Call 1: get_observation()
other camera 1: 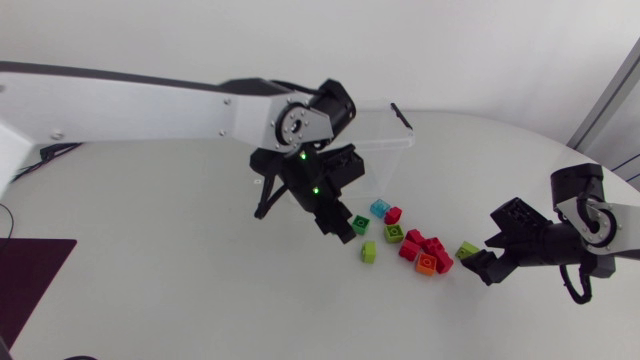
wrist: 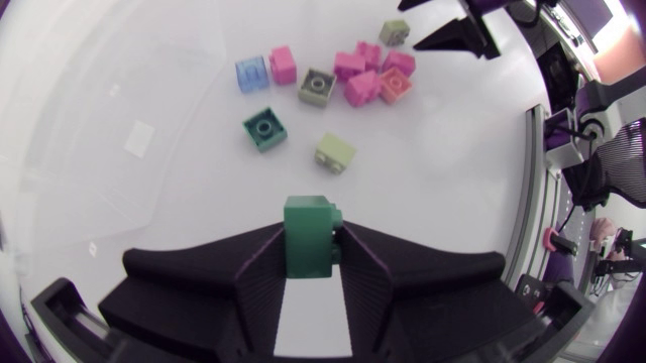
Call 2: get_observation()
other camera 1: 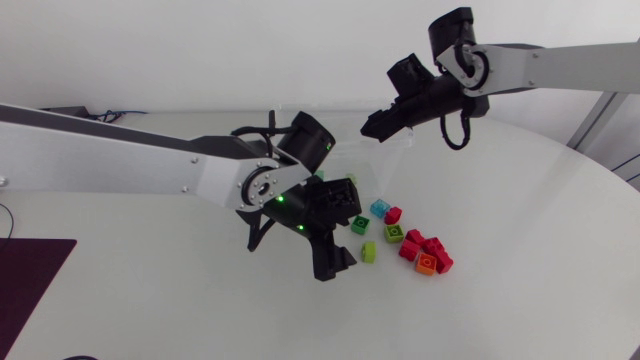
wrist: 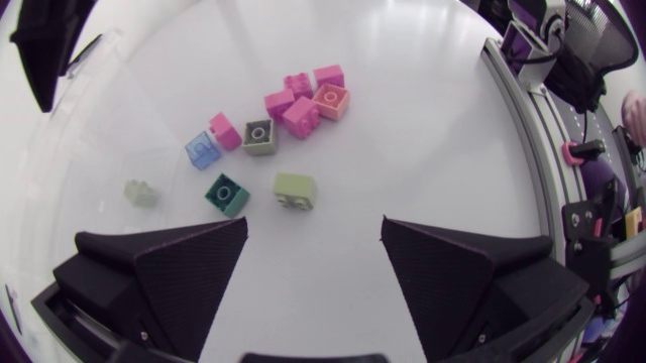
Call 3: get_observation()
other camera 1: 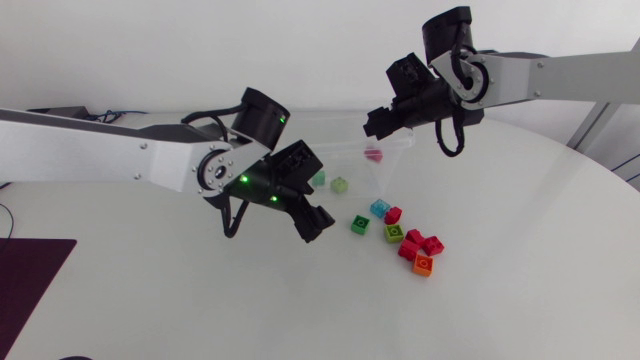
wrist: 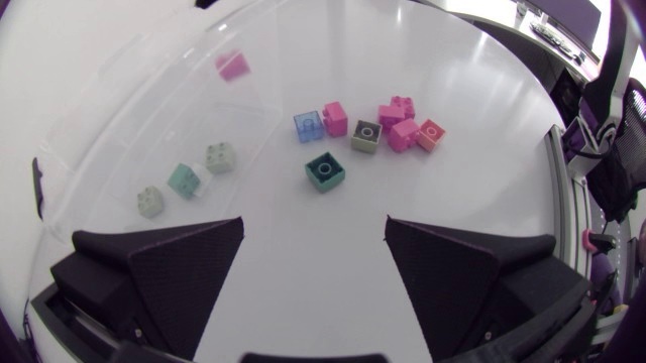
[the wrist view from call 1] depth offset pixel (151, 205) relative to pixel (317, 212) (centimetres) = 11.6
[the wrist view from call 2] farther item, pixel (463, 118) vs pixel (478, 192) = pixel (463, 118)
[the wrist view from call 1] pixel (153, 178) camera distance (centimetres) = 20.9
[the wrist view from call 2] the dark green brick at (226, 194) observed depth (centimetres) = 21.2
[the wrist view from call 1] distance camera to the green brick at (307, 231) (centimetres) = 8.7
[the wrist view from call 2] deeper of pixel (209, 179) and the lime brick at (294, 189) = pixel (209, 179)
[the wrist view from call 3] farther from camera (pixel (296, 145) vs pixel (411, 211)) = pixel (296, 145)
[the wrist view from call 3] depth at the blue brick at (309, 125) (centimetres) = 27.6
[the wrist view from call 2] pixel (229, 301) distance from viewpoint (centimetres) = 17.5
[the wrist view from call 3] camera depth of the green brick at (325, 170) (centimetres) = 24.8
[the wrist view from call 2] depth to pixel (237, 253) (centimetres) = 9.4
